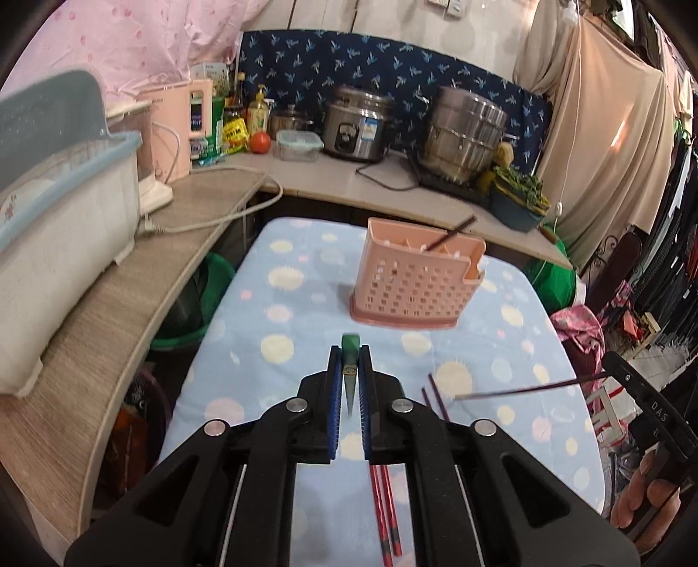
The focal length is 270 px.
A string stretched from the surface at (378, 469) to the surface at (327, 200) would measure 60.6 cm.
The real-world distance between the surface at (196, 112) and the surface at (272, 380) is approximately 66.3 cm.
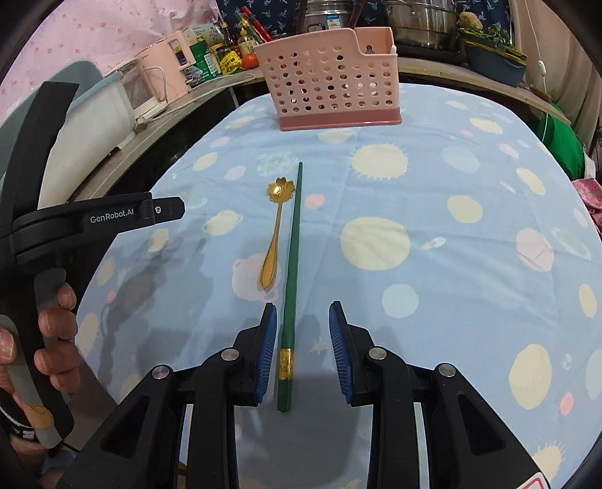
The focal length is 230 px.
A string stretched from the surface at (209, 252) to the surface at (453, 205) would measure 22.8 cm.
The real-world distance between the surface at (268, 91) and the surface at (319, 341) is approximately 78.1 cm.
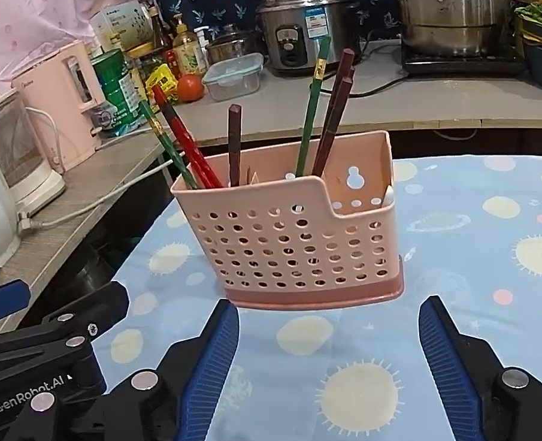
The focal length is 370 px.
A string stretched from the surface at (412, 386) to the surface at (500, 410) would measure 22.4 cm.
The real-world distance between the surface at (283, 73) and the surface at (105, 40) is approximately 60.1 cm.
